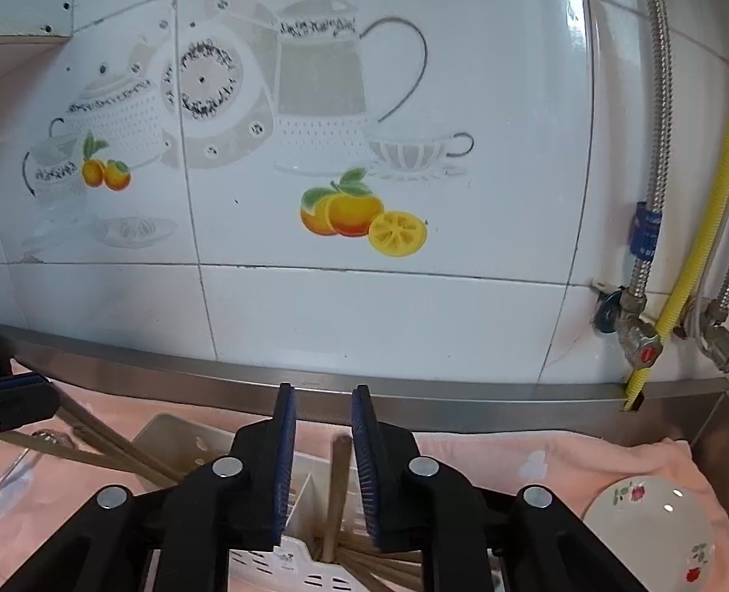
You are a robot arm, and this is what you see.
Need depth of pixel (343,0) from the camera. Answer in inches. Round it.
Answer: 8 in
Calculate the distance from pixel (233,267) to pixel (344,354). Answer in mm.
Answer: 128 mm
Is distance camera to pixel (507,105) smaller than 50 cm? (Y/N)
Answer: Y
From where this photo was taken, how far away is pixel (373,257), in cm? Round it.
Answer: 30 cm
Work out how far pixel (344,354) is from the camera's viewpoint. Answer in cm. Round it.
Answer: 35 cm
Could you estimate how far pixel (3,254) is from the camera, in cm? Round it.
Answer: 33 cm
